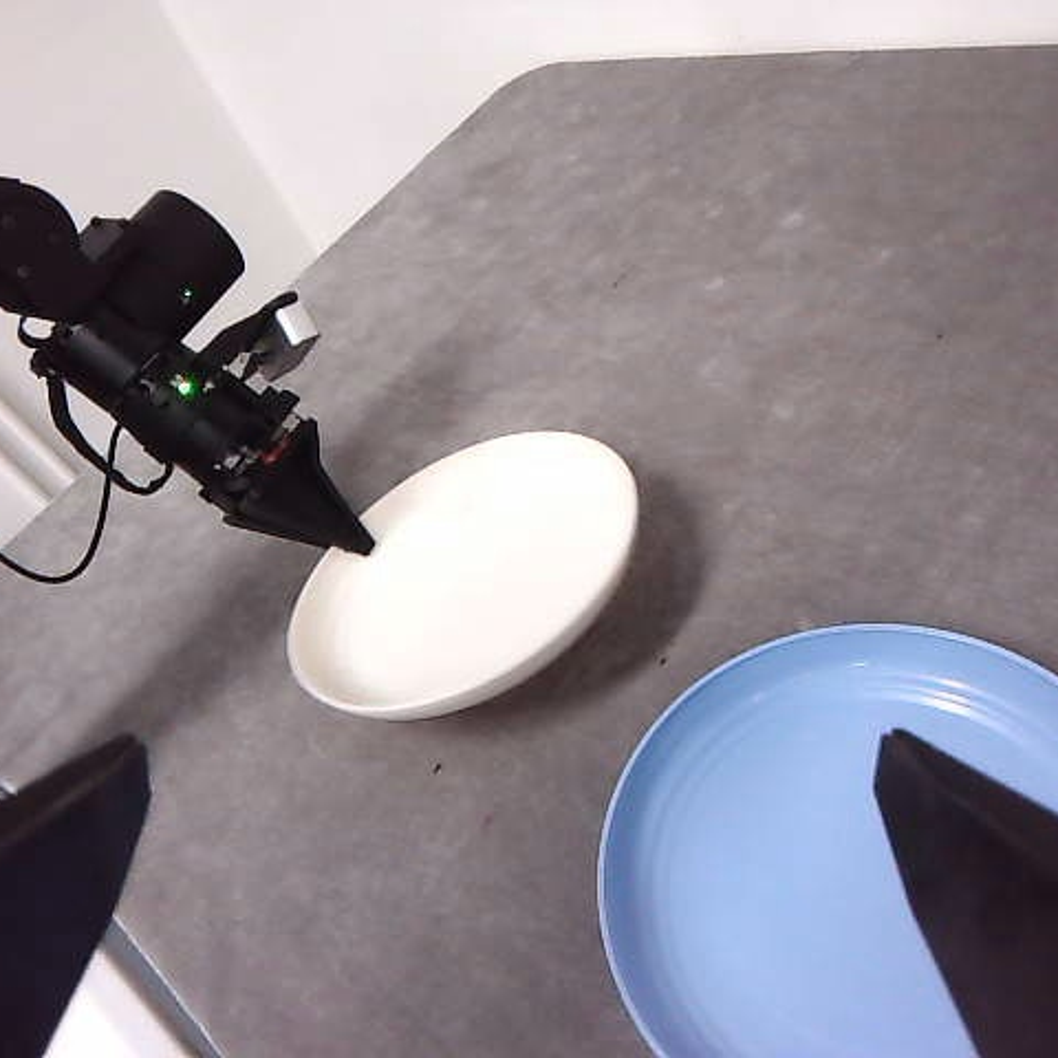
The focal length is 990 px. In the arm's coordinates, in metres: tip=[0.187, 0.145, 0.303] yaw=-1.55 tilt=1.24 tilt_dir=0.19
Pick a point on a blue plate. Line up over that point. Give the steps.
Blue plate: at (761, 935)
Going straight down, the gripper lands: below the picture
Offset right in the picture ≈ -0.022 m
Offset up in the picture ≈ 0.100 m
Picture right, in the arm's axes = (cos(yaw), sin(yaw)) = (cos(-1.55), sin(-1.55)) = (0.021, -1.000)
Picture up, in the arm's axes = (-sin(yaw), cos(yaw)) = (1.000, 0.021)
Move = offset right · picture right + offset up · picture up = -0.022 · (0.021, -1.000) + 0.100 · (1.000, 0.021) = (0.100, 0.024) m
New position = tip + move = (0.187, 0.145) + (0.100, 0.024) = (0.287, 0.169) m
Length of the move = √(0.100² + 0.024²) = 0.103 m
Lined up before moving (within 0.02 m)? 0.103 ≥ 0.02, so no
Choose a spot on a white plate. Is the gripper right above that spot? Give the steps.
White plate: at (501, 552)
Going straight down, the gripper lands: below the picture
Offset right in the picture ≈ -0.115 m
Offset up in the picture ≈ 0.309 m
Picture right, in the arm's axes = (cos(yaw), sin(yaw)) = (cos(-1.55), sin(-1.55)) = (0.021, -1.000)
Picture up, in the arm's axes = (-sin(yaw), cos(yaw)) = (1.000, 0.021)
Move = offset right · picture right + offset up · picture up = -0.115 · (0.021, -1.000) + 0.309 · (1.000, 0.021) = (0.307, 0.121) m
New position = tip + move = (0.187, 0.145) + (0.307, 0.121) = (0.494, 0.266) m
Length of the move = √(0.307² + 0.121²) = 0.330 m
Lined up (within 0.02 m)? 0.330 ≥ 0.02, so no
